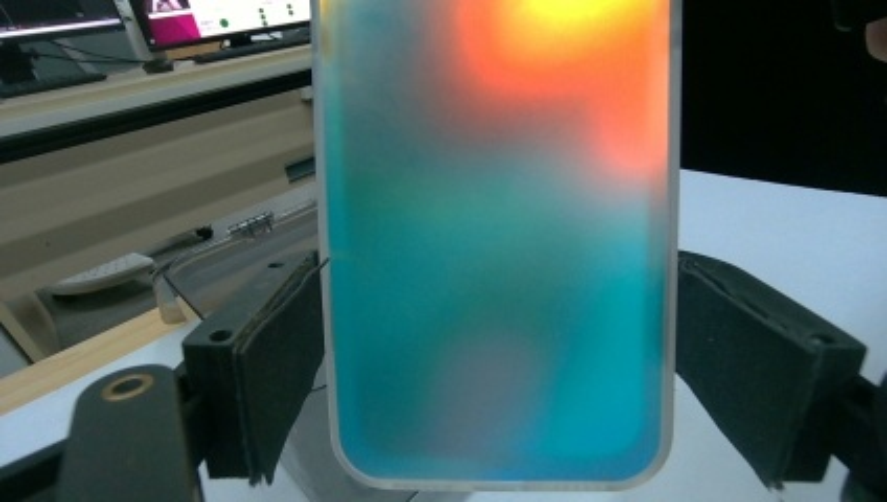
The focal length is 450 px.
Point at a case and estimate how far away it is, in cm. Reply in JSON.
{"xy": [498, 252], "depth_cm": 8.6}
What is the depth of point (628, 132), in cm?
8.0
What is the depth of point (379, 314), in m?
0.090
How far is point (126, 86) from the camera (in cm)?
111.7
